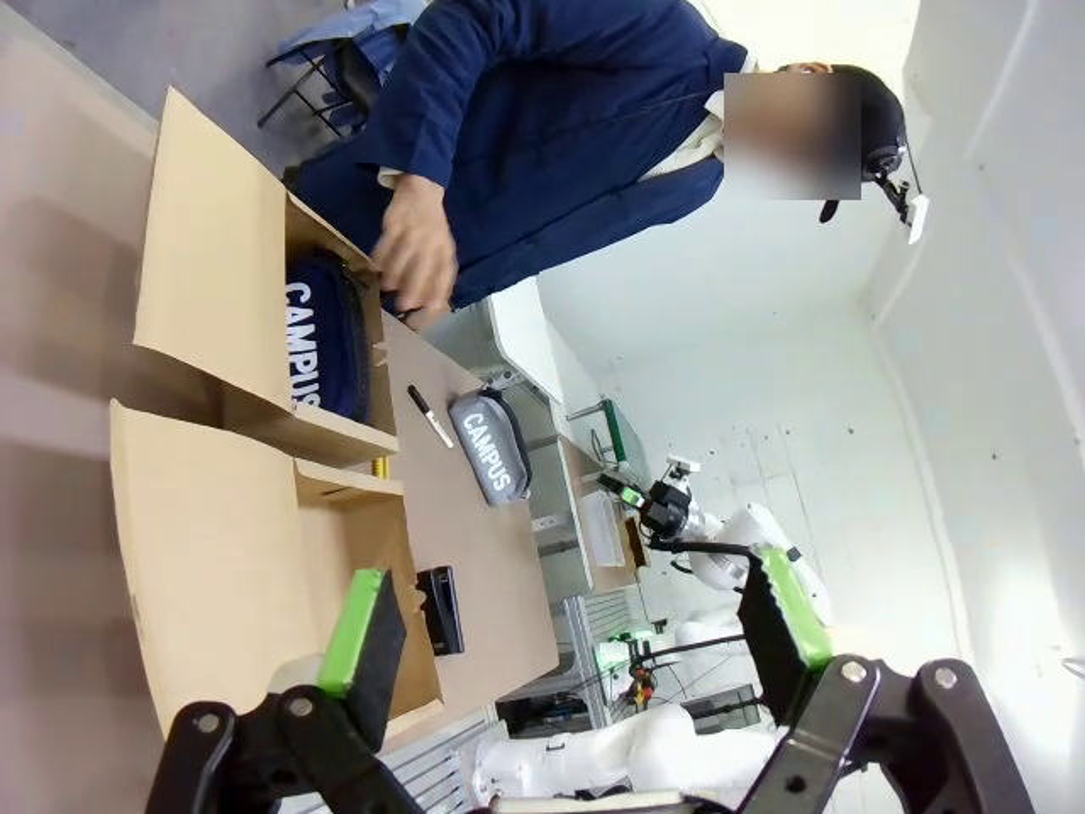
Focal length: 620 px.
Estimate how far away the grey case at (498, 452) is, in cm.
115.4
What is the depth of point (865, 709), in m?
0.080
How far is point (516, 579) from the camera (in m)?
1.117
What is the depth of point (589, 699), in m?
1.879
